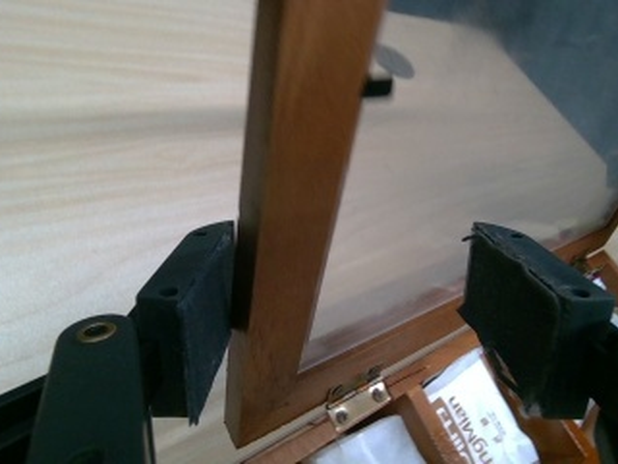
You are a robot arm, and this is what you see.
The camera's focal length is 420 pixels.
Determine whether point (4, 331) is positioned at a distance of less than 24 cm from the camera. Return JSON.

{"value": true}

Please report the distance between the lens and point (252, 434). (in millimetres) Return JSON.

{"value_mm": 119}

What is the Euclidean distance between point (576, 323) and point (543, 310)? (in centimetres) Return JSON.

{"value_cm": 0.5}

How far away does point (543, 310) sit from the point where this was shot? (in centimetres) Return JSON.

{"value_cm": 6.7}

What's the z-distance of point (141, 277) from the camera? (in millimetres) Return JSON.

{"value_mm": 184}

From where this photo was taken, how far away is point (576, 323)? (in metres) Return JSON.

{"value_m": 0.063}

